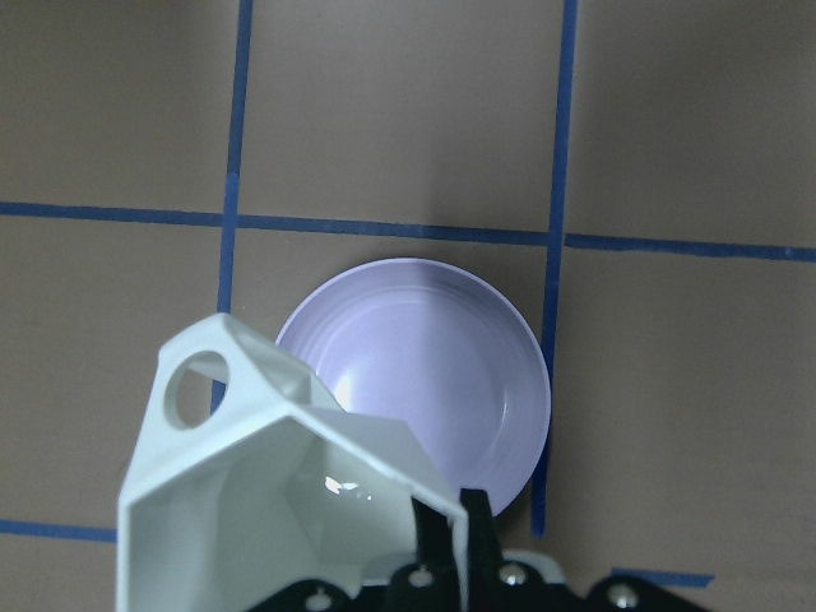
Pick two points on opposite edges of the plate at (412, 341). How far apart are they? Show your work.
Physical span ≈ 18.4 cm
Opposite edges: (328, 281), (544, 440)
Apparent span = √((544 − 328)² + (440 − 281)²) = 268 px
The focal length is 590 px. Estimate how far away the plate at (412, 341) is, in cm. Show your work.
Depth = focal length × physical span ÷ apparent span = 590 × 18.4 ÷ 268 = 40.5 cm
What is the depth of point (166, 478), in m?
0.17
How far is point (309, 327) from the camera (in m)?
0.42
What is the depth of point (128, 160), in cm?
43.5
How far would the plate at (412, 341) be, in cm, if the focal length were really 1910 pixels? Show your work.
Depth = focal length × physical span ÷ apparent span = 1910 × 18.4 ÷ 268 = 131.1 cm
